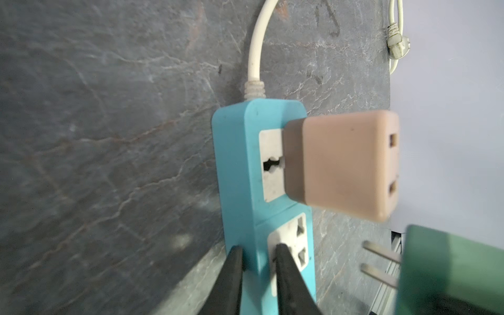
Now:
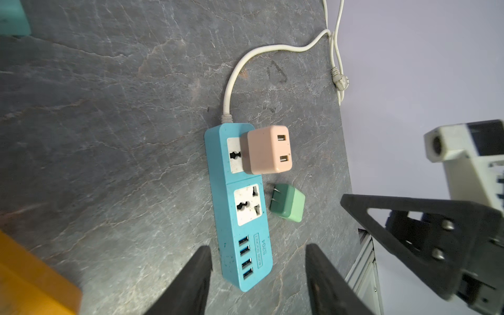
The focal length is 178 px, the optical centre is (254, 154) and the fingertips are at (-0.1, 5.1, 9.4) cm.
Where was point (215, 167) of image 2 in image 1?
[232, 186]
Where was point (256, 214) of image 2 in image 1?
[300, 264]
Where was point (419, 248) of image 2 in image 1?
out of view
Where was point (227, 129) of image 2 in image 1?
[260, 111]
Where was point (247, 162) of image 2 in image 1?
[298, 182]
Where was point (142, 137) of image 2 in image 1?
[68, 126]
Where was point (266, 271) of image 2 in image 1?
out of view
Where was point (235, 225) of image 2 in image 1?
[268, 301]
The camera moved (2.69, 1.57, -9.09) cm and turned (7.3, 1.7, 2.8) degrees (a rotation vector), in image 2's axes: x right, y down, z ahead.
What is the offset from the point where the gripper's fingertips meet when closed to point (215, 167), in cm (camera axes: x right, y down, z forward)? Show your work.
Same point in image 1: (232, 186)
Lens distortion: small
Corrected for the turn = (232, 186) rotated by (-7.3, -1.7, -2.8) degrees = (228, 211)
Disparity in y = 211 - 167 = 44 px
Pixels from centre = 211 - 154 = 57 px
Depth = (focal length * move down - pixels from centre * move ahead) / disparity = (178 * 1.57 - 57 * (-9.09)) / 44 = (279.46 - (-518.13)) / 44 = 797.59 / 44 = 18.1 cm
Right of the camera ~ -4.1 cm
Down from the camera ~ 1.2 cm
From the fingertips = (right, down, depth) - fingertips = (-4.1, 1.2, 18.1) - (-0.1, 5.1, 9.4) = (-4.0, -3.9, 8.7) cm
Between the fingers? no
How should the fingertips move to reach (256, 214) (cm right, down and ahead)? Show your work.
Same point in image 1: (300, 264)
Lens distortion: small
Corrected for the turn = (300, 264) rotated by (-7.3, -1.7, -2.8) degrees = (305, 295)
Disparity in y = 295 - 214 = 81 px
Pixels from centre = 295 - 154 = 141 px
Depth = (focal length * move down - pixels from centre * move ahead) / disparity = (178 * 1.57 - 141 * (-9.09)) / 81 = (279.46 - (-1281.69)) / 81 = 1561.15 / 81 = 19.3 cm
Right of the camera ~ 0.2 cm
Down from the camera ~ 6.1 cm
From the fingertips = (right, down, depth) - fingertips = (0.2, 6.1, 19.3) - (-0.1, 5.1, 9.4) = (0.3, 1.0, 9.9) cm
Between the fingers? no
